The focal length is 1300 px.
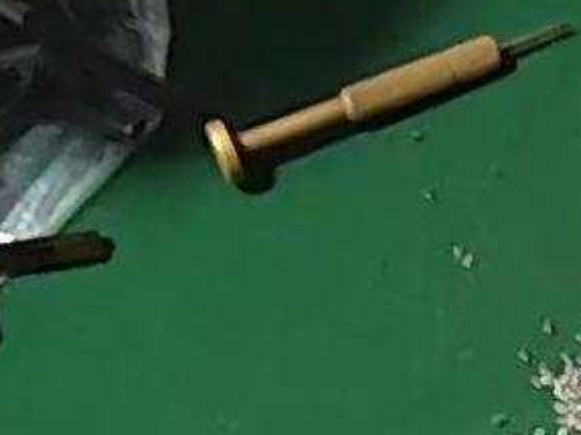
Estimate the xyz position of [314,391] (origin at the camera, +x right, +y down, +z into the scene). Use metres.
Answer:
(0.005, 0.040, 0.299)

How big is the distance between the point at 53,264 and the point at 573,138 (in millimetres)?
129

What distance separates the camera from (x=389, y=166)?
319 mm

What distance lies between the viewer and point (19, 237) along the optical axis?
1.066ft

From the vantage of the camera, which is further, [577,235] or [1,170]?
[1,170]

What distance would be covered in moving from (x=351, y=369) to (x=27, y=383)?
7.5 cm

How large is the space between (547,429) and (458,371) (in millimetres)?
25

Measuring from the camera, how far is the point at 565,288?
29.8cm

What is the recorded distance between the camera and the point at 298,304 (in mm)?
309

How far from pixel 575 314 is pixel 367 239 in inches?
2.09

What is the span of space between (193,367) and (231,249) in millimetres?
30

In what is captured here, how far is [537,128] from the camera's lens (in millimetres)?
318

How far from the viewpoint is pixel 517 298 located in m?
0.299

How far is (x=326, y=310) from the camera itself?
30.7 centimetres

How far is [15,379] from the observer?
1.020 ft

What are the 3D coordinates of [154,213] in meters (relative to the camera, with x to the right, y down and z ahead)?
(-0.032, -0.001, 0.324)

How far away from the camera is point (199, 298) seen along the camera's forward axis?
0.314 meters

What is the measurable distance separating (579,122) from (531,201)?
0.025 m

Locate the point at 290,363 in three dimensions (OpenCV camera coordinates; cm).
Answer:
(0.0, 3.4, 30.3)
